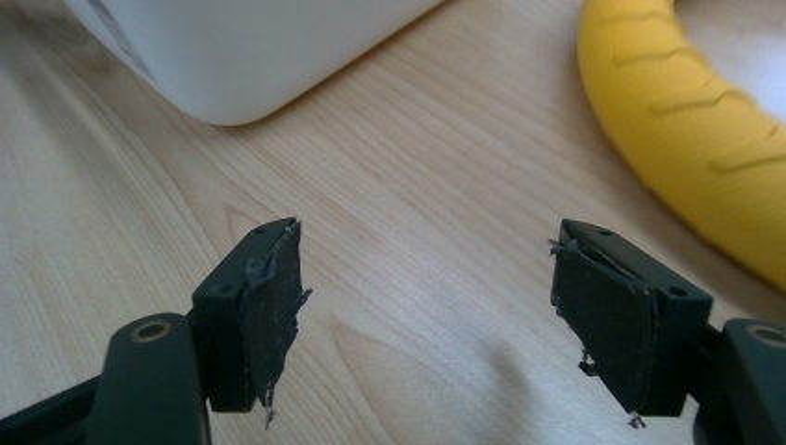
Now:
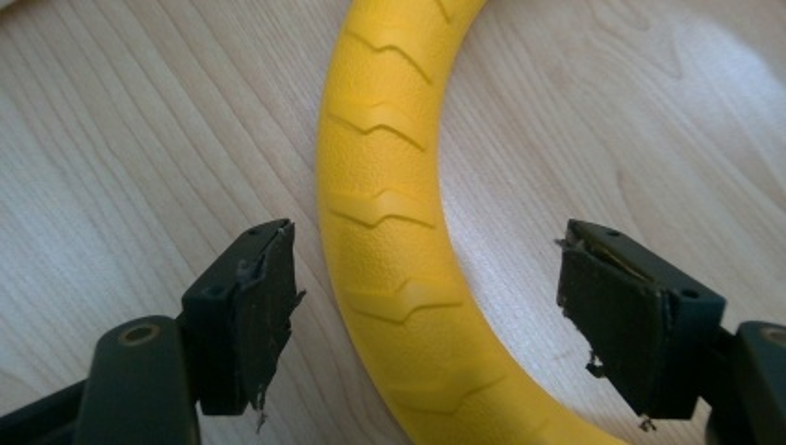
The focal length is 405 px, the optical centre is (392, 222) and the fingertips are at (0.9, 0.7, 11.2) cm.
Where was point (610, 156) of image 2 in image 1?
out of view
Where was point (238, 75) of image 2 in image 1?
[490, 97]
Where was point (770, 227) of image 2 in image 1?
out of view
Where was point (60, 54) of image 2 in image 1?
[355, 107]
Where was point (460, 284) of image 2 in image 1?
out of view
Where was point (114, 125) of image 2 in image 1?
[407, 140]
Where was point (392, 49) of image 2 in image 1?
[654, 13]
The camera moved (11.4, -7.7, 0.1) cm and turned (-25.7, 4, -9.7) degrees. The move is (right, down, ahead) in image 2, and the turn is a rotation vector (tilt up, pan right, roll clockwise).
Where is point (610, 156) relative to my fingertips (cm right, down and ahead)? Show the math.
Same point in image 1: out of view, so can't triangulate
Depth ≈ 16.3 cm
Right of the camera = (x − centre x) × depth ÷ focal length = (610 − 392) × 16.3 ÷ 405 = 8.8 cm
Down from the camera = (y − centre y) × depth ÷ focal length = (156 − 222) × 16.3 ÷ 405 = -2.7 cm
Offset = (right, down, depth) − fingertips = (8.8, -2.7, 16.3) − (0.9, 0.7, 11.2) = (7.9, -3.4, 5.1) cm
If I closed now, would that point be between the fingertips? no
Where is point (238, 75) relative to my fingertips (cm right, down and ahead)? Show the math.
Same point in image 1: (490, 97)
Lens distortion: small
With the camera's turn undone = (490, 97) rotated by (25.7, -4, 9.7) degrees = (526, -123)
Parallax in x = 526 − 238 = 288 px
Pixels from centre = 526 − 392 = 134 px
Depth = (focal length × move right − pixels from centre × move ahead) ÷ parallax = (405 × 11.4 − 134 × 0.1) ÷ 288 = (4617 − 13.4) ÷ 288 = 4603.6 ÷ 288 = 16.0 cm
Right of the camera = (x − centre x) × depth ÷ focal length = (238 − 392) × 16.0 ÷ 405 = -6.1 cm
Down from the camera = (y − centre y) × depth ÷ focal length = (75 − 222) × 16.0 ÷ 405 = -5.8 cm
Offset = (right, down, depth) − fingertips = (-6.1, -5.8, 16.0) − (0.9, 0.7, 11.2) = (-7.0, -6.5, 4.8) cm
If I closed now, would that point be between the fingertips? no
